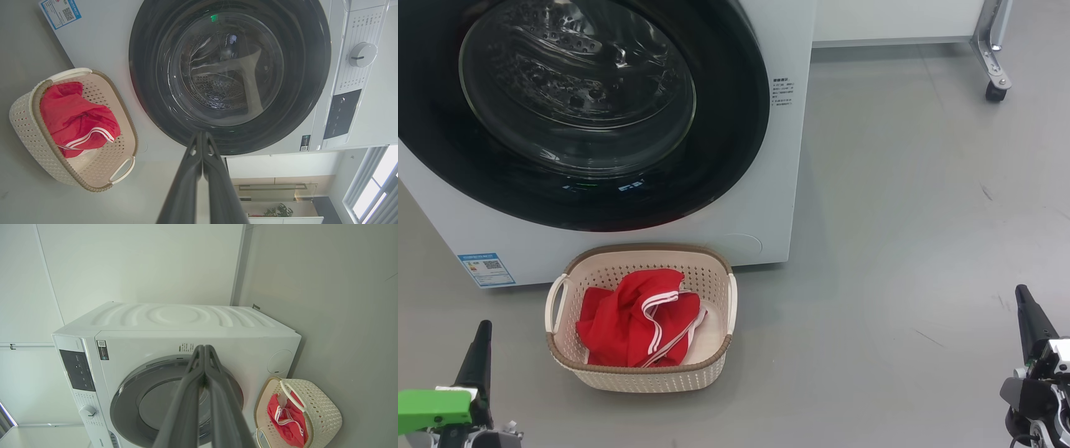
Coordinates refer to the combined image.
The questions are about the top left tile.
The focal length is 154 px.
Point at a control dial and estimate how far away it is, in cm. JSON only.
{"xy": [362, 55], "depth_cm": 25.1}
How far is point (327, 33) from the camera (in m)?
0.236
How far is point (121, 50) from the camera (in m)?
0.295
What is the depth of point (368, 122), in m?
0.354
